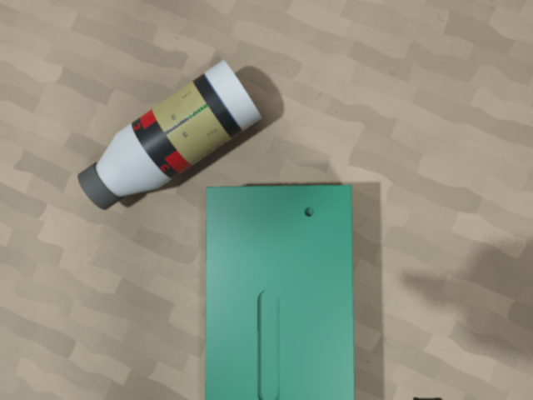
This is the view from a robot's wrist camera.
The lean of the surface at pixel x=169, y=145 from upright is 63°.
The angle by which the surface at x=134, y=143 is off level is 8°.
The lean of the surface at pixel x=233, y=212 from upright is 90°.
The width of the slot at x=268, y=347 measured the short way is 13 mm.
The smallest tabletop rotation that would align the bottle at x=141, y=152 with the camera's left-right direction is 33°.
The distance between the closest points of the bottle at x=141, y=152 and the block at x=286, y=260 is 23 mm.
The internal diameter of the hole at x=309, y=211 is 6 mm.
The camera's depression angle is 83°.
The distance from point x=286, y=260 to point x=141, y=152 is 112 mm.
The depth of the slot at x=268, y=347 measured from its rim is 3 mm.
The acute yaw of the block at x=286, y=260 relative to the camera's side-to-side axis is 90°.
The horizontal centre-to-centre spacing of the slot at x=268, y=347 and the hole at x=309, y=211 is 83 mm.
